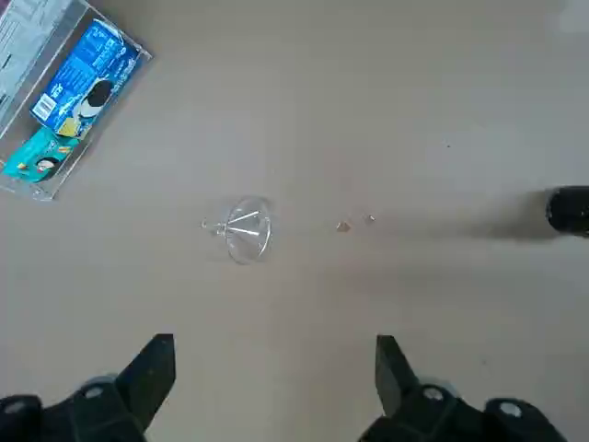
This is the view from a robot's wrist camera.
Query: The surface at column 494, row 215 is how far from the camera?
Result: 62.6 cm
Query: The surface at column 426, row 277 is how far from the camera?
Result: 63.9 cm
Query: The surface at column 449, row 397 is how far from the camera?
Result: 9.5 cm
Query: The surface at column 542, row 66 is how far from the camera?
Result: 59.7 cm
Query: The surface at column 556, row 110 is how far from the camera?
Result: 60.5 cm
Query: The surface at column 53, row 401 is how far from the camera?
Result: 67.4 cm
